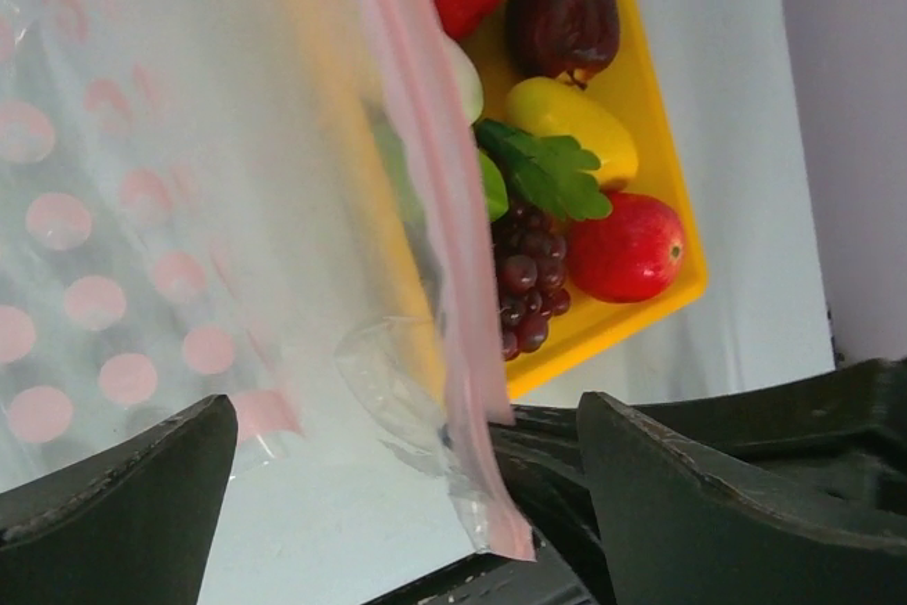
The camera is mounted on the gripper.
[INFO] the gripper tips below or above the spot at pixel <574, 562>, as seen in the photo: above
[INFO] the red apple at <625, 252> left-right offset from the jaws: 14 cm right
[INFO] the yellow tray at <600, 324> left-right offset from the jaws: 13 cm right
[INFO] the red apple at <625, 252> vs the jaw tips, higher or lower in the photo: higher
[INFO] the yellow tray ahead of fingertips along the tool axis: 18 cm
